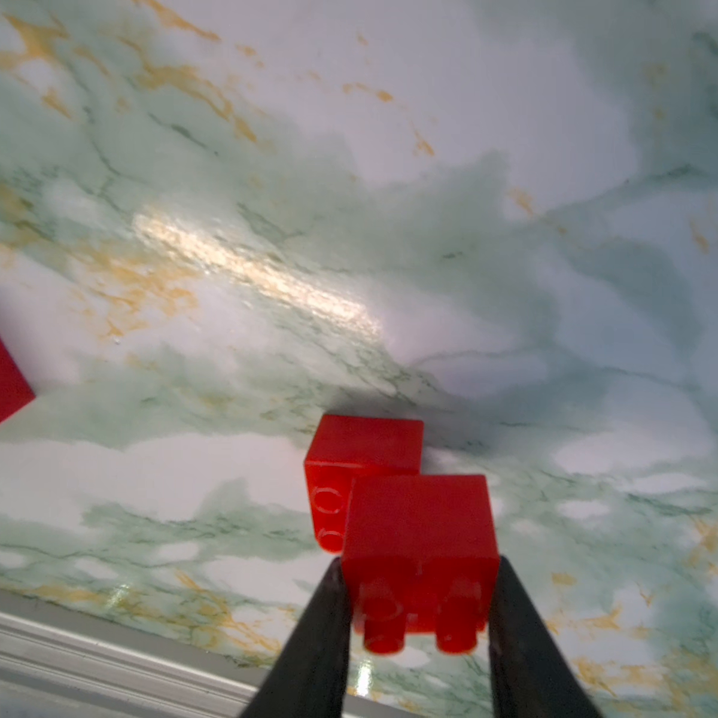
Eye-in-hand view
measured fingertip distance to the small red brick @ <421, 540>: 1.8 centimeters.
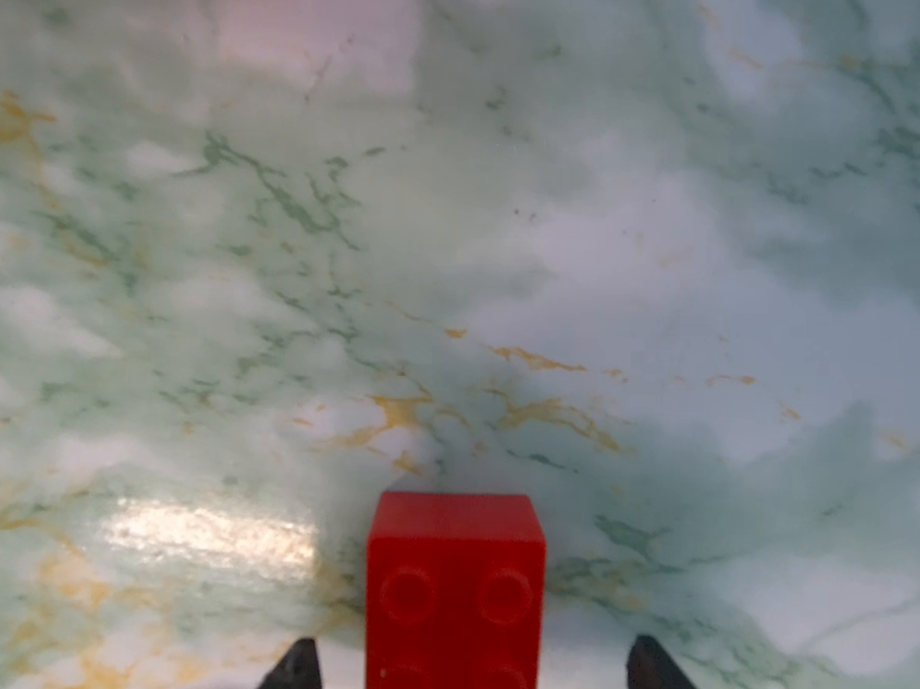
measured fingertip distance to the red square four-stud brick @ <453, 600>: 1.4 centimeters.
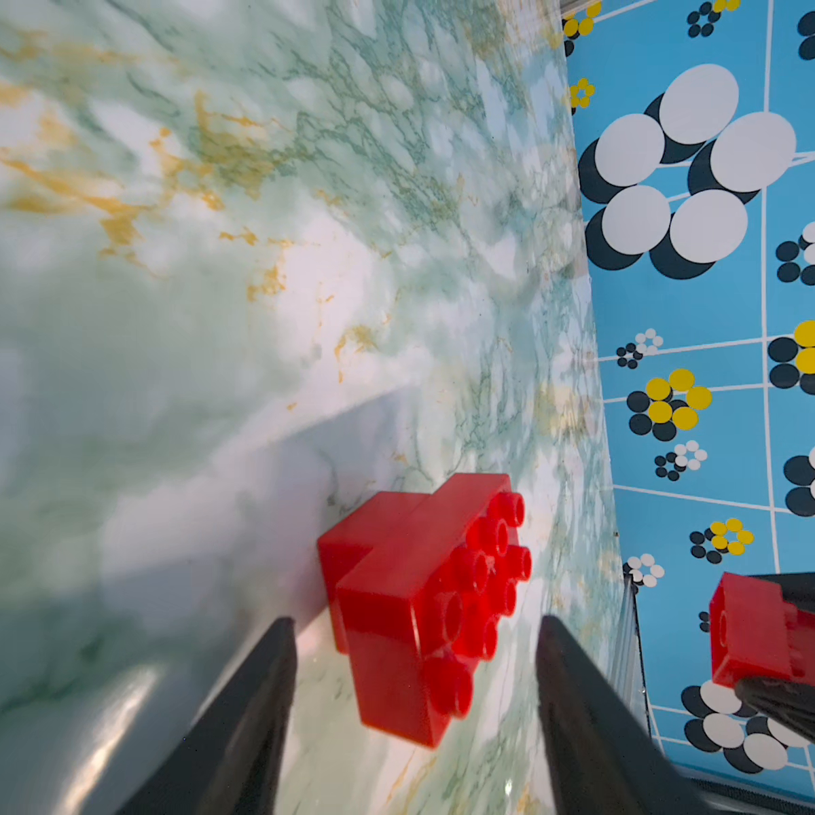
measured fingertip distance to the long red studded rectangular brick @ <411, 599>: 1.2 centimeters.
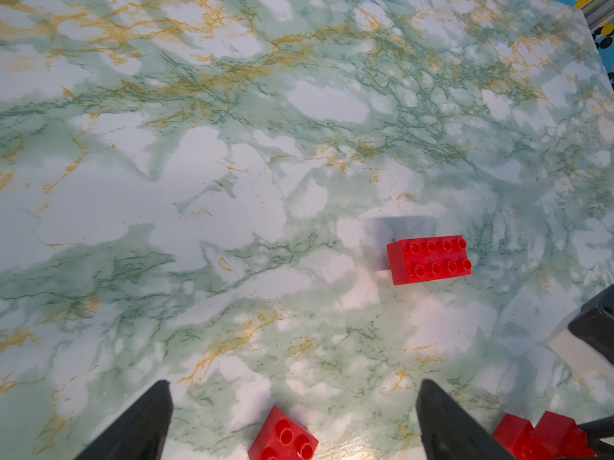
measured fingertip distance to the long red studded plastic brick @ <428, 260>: 16.9 centimeters.
